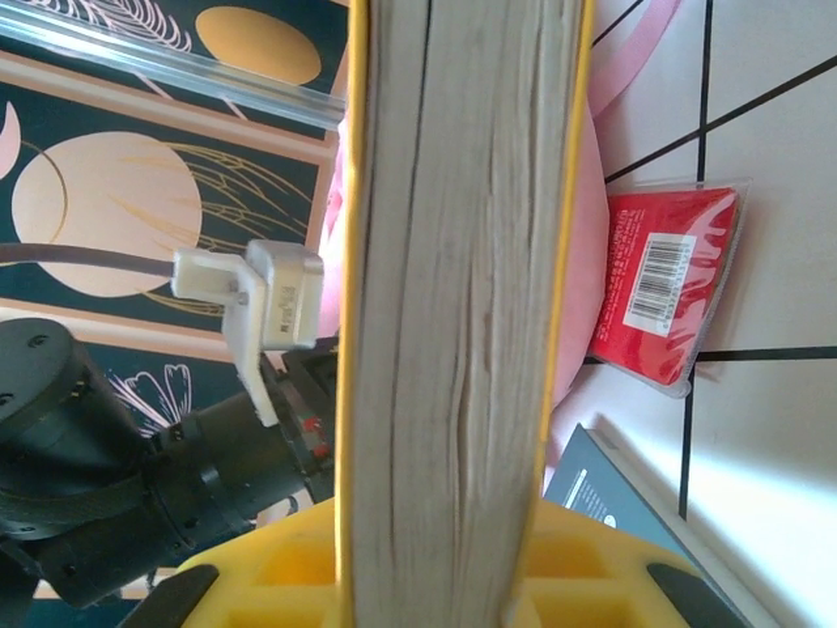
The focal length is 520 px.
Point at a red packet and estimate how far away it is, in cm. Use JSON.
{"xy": [672, 236], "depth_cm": 21.4}
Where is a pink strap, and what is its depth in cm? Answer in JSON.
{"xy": [623, 66], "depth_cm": 28.6}
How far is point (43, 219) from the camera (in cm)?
73.3
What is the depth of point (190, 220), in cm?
79.9
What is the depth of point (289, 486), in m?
0.236
